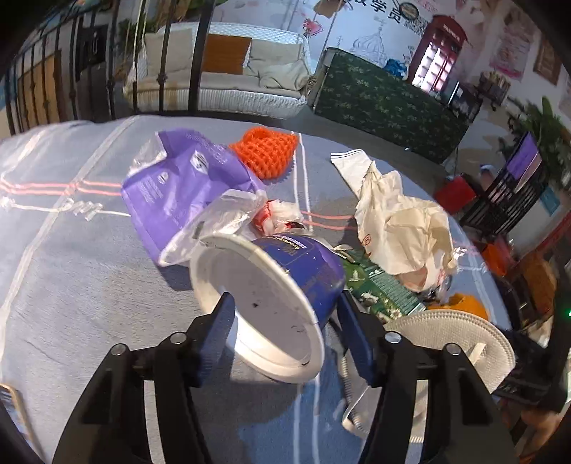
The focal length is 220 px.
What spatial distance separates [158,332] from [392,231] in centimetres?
17.9

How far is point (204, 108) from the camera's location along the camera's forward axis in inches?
39.40

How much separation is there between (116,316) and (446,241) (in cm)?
25.5

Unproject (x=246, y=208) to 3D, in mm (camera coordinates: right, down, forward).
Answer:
(-29, -22, 151)

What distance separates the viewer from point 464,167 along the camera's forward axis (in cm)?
196.2

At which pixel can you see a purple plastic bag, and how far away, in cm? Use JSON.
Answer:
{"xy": [178, 189], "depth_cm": 16.2}

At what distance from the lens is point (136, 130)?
0.26 metres

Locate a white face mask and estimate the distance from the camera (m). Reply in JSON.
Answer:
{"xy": [453, 336], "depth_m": 0.086}

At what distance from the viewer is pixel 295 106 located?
1.07m

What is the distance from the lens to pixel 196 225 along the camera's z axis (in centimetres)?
13.6

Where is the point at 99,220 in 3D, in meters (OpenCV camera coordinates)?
(-0.181, -0.019, 0.154)

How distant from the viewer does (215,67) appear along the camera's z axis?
3.699 ft

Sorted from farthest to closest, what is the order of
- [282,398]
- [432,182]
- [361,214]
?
[432,182], [361,214], [282,398]

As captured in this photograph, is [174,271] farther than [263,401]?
Yes

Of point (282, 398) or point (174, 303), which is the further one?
point (174, 303)

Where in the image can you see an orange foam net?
(266, 150)

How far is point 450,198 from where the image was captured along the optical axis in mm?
1371

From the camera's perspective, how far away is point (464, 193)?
1.25m

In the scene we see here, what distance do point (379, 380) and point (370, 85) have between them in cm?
232.3

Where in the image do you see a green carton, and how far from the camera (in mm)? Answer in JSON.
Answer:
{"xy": [382, 286], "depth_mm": 134}

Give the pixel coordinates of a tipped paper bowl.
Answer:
(271, 286)

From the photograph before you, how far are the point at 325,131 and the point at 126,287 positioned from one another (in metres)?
1.90
